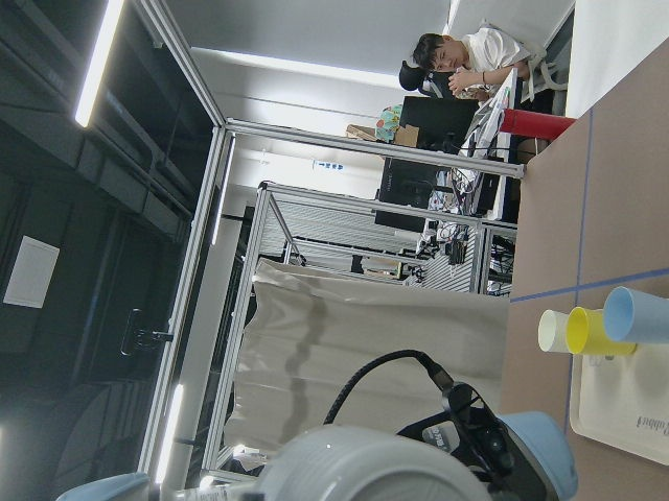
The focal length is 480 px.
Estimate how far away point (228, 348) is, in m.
1.947
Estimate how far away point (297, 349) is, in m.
1.946
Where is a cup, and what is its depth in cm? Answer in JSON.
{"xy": [586, 336], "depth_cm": 74.2}
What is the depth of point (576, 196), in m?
1.053
